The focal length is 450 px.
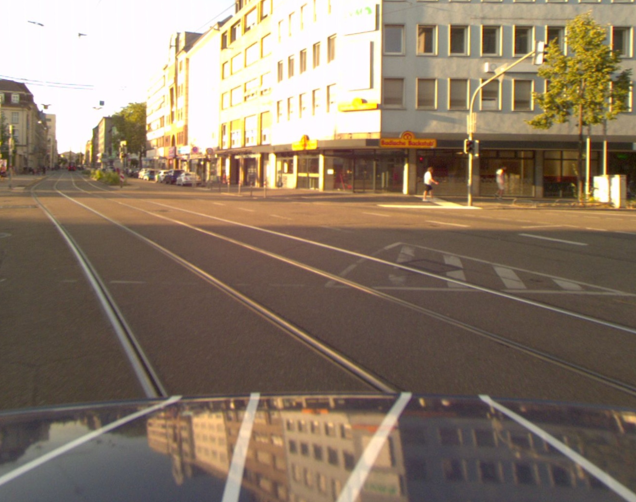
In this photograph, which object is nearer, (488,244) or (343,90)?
(488,244)

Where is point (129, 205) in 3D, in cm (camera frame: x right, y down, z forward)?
(-792, -183, 1772)

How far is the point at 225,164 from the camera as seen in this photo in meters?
45.4

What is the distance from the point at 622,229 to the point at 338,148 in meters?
13.2

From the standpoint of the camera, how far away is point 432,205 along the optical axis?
74.6ft

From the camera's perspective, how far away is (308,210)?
722 inches

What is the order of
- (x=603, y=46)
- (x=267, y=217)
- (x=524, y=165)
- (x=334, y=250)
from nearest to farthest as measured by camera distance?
(x=334, y=250) → (x=267, y=217) → (x=603, y=46) → (x=524, y=165)

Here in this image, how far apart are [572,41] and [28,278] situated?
25.5 metres

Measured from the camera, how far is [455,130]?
2561 centimetres

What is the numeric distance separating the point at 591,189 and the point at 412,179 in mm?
8395

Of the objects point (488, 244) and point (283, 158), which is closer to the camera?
point (488, 244)

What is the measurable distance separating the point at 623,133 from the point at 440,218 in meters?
17.1

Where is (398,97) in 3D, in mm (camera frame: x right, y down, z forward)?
(4490, -8744, 25086)

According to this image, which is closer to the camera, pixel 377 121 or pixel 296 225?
pixel 296 225

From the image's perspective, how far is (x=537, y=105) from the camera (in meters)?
23.2

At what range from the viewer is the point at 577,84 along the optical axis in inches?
878

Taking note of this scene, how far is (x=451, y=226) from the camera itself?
14243mm

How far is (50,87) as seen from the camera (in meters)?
25.6

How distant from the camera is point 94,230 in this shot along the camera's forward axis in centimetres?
1094

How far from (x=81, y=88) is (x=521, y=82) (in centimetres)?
2716

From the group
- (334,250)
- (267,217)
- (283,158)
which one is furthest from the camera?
(283,158)

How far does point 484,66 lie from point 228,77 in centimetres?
2587

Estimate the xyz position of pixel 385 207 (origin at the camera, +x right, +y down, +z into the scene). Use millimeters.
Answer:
(2943, -2078, 21211)
